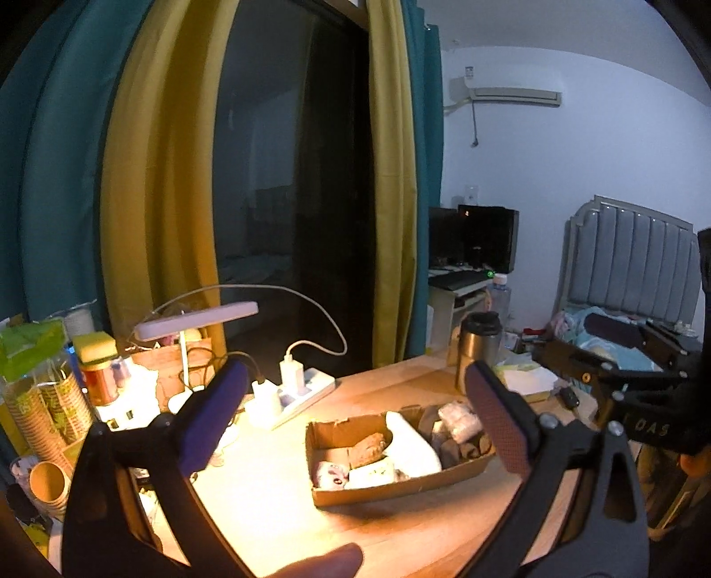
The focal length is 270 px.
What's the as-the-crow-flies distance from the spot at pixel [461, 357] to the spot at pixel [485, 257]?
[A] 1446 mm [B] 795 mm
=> [A] 1446 mm
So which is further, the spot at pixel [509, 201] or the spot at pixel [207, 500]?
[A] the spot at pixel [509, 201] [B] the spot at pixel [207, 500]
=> [A] the spot at pixel [509, 201]
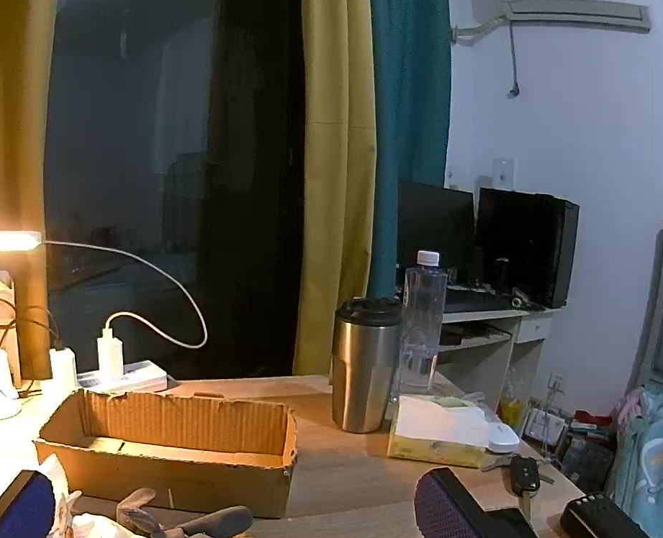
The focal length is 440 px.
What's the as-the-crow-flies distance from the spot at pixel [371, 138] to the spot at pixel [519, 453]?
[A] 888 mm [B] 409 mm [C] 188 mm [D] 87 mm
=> [A] 888 mm
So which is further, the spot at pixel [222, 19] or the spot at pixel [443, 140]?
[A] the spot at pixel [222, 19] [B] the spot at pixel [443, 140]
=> [B] the spot at pixel [443, 140]
